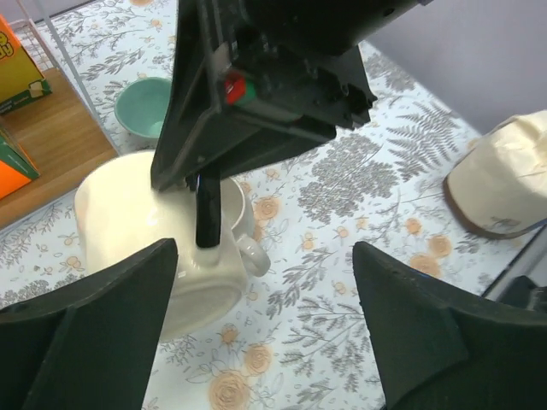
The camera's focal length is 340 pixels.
* **the handle at (x=257, y=262) distance from fingertips:** 16.6 cm
